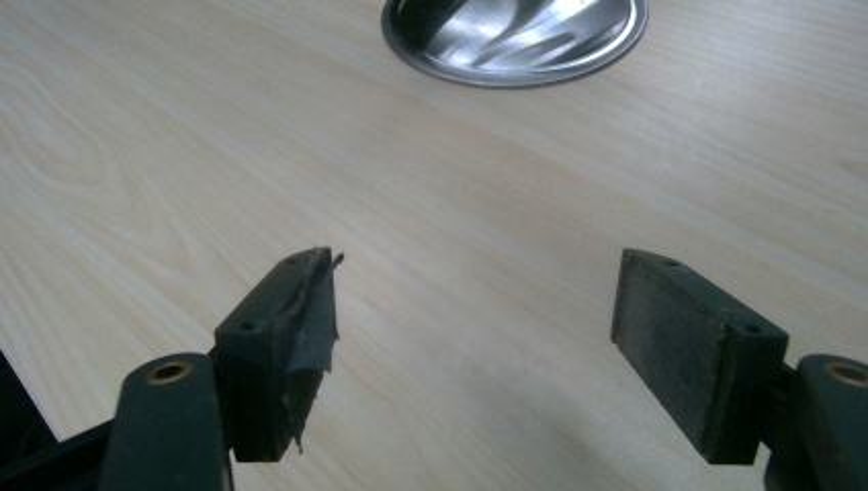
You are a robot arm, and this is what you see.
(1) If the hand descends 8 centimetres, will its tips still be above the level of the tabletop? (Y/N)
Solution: N
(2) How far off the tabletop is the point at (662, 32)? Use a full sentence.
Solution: The point at (662, 32) is 0.0 centimetres above the tabletop.
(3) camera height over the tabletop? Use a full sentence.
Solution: The lens's height over the tabletop is 14.5 centimetres.
